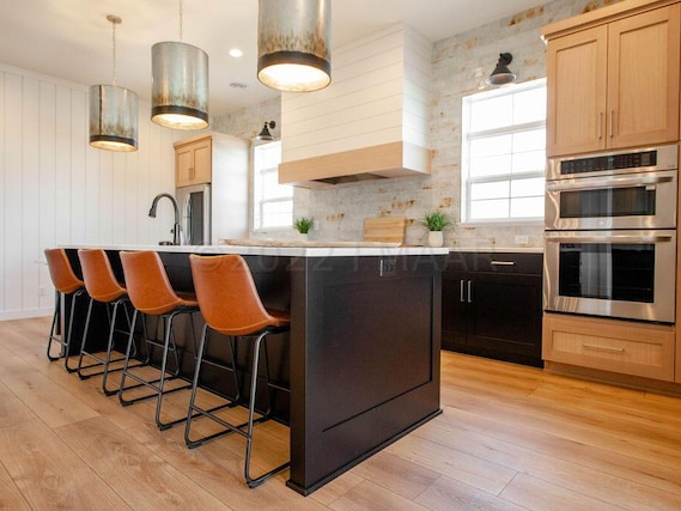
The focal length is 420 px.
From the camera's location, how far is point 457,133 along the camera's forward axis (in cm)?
413

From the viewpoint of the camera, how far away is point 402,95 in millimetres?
3939

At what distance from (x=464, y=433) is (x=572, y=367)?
1404 mm

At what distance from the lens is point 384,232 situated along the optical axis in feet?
15.0

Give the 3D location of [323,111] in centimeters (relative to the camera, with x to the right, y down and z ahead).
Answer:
(-18, -156, 454)

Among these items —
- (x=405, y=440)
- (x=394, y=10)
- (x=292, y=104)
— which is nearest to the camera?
(x=405, y=440)

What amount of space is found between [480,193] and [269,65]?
260 centimetres

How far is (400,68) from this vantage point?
156 inches

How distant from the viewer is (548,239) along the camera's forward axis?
3.07m

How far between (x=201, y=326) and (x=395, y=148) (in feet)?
7.80

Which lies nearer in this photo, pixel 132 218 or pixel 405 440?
pixel 405 440

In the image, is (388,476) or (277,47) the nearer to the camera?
(388,476)

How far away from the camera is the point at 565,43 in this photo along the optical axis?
299 centimetres

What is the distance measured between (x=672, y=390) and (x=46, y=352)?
474 cm

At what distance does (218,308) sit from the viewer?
5.68 feet

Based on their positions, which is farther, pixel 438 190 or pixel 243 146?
pixel 243 146

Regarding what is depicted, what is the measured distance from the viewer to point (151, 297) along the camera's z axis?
7.33ft

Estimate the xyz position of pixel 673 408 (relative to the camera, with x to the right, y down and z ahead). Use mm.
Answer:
(1970, 907, 2451)

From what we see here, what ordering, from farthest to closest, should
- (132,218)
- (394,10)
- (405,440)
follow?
(132,218) > (394,10) > (405,440)

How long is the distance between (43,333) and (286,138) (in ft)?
10.9

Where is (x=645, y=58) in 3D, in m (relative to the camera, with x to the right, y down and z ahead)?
(1.97, -1.28, 2.68)

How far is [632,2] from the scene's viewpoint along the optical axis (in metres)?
2.70

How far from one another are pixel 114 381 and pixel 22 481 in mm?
1283
